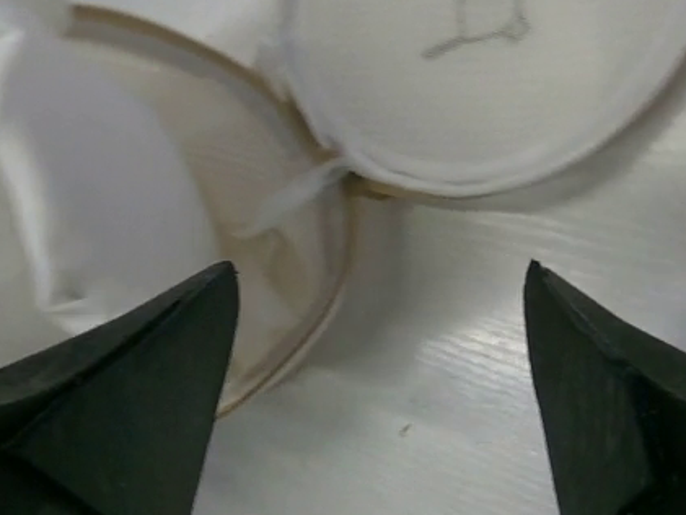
Q1. Is pixel <82, 413> in excess of 4 centimeters from the lens? Answer yes or no.
A1. Yes

Q2. Let me know the depth of the off-white bra at <79, 183>. Report lengths in centimetres.
A2. 17.7 centimeters

Q3. Between the off-white bra at <79, 183> and pixel <256, 214>, what's the distance, in centimetres?
A3. 7.2 centimeters

Q4. If I'm looking through this camera, how far away is pixel <256, 214>, in centimetres?
A4. 23.7 centimeters

Q5. Give the depth of pixel <118, 163> relative to the camera. Report lengths in centimetres.
A5. 18.8 centimeters

Q6. Which has the larger distance to the camera, pixel <426, 90> or pixel <36, 246>?
A6. Pixel <426, 90>

Q7. Give the depth of pixel <321, 281> relative to the camera. Report lengths in centimetres.
A7. 24.3 centimeters

Q8. Looking at this photo, what's the depth of pixel <277, 232>, in centimetres?
A8. 23.8 centimeters

